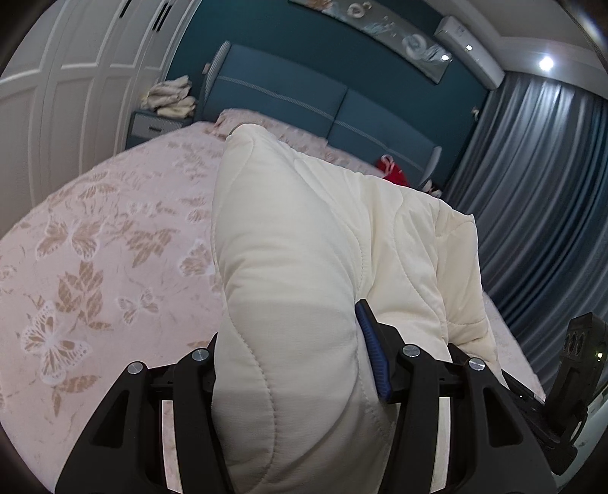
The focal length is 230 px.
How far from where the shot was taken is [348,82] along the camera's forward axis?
1399 millimetres

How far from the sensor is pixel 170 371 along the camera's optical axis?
0.229ft

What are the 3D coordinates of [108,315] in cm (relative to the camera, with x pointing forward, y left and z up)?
(21.6, 25.3, -8.8)

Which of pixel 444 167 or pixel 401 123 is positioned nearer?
pixel 401 123

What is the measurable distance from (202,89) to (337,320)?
1.754 metres

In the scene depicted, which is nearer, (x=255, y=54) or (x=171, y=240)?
(x=171, y=240)

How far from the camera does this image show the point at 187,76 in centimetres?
128.8

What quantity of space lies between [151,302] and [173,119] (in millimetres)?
1453

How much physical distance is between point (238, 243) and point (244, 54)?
174.6 centimetres

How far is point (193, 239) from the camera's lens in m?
0.415

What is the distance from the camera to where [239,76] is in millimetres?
1223

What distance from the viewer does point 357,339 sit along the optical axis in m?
0.089

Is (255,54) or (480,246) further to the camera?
(480,246)

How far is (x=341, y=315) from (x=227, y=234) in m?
0.063

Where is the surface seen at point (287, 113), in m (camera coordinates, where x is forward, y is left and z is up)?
(1.380, 0.112, 0.892)

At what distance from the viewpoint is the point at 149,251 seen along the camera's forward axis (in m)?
0.336

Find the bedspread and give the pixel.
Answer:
(95, 247)

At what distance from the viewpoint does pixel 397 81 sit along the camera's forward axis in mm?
1424
